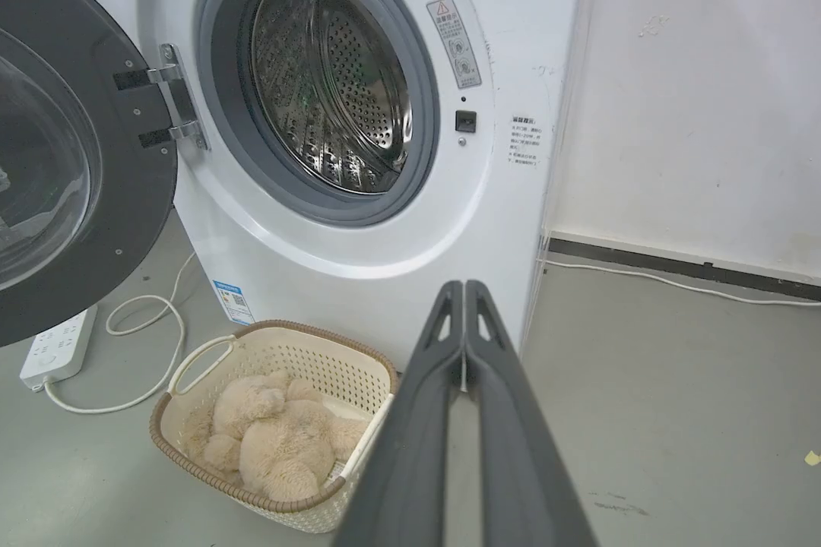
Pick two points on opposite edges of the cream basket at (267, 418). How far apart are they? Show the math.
Actual size: about 25.9 cm
Edge pixels: (232, 498), (308, 327)
Size in the image = sqrt((308 - 232)^2 + (498 - 327)^2) = 187 px
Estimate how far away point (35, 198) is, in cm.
41.5
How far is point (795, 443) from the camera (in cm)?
59.3
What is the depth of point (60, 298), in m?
0.467
